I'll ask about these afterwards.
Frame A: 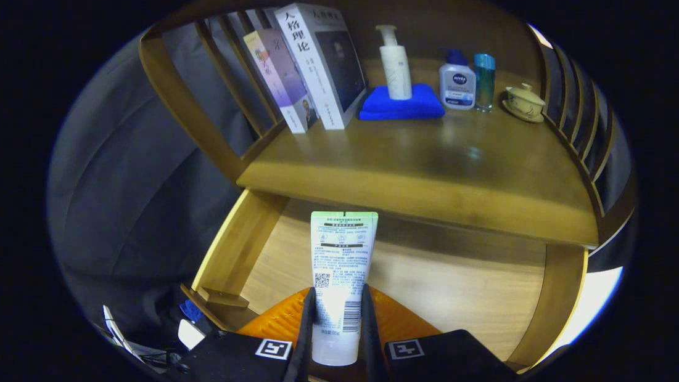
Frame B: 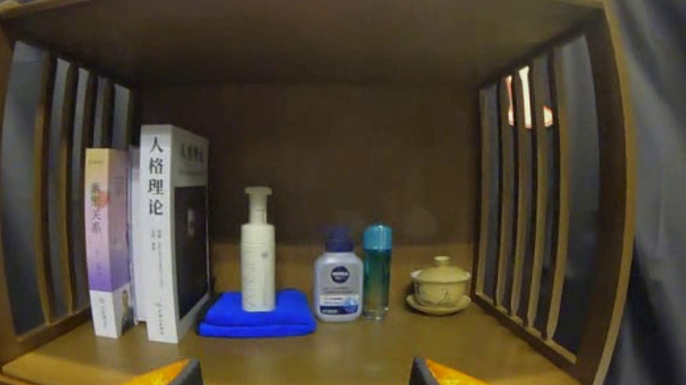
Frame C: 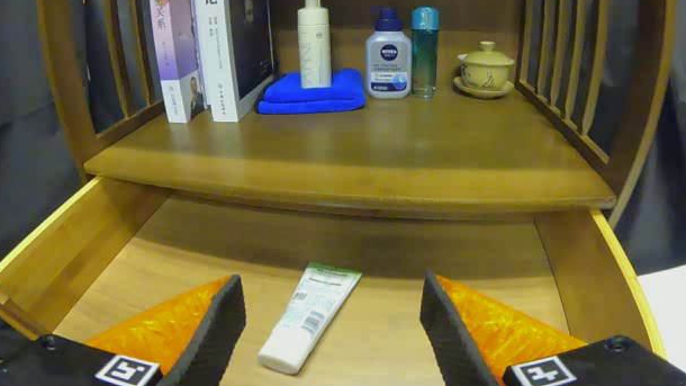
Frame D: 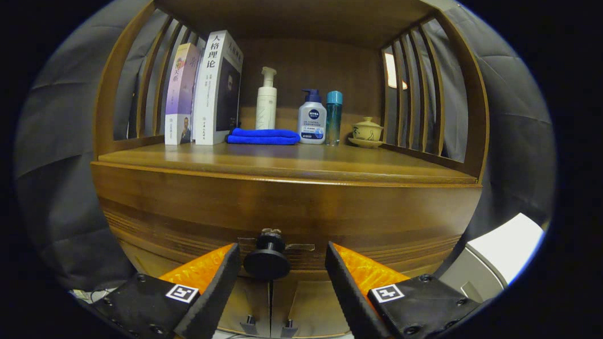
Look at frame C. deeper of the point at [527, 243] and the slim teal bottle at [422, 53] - the slim teal bottle at [422, 53]
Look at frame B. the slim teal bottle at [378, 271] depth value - 534 mm
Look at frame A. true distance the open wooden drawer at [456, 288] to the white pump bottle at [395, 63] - 399 mm
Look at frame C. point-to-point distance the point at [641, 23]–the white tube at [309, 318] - 377 mm
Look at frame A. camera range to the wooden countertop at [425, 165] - 219 mm
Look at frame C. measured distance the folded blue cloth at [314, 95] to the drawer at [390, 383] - 369 mm
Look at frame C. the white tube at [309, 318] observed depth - 292 mm
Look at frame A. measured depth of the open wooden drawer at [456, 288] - 209 mm
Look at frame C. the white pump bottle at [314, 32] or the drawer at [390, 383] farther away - the white pump bottle
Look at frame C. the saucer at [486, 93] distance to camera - 462 mm
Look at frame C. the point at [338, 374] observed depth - 265 mm
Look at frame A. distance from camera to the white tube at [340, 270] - 124 mm
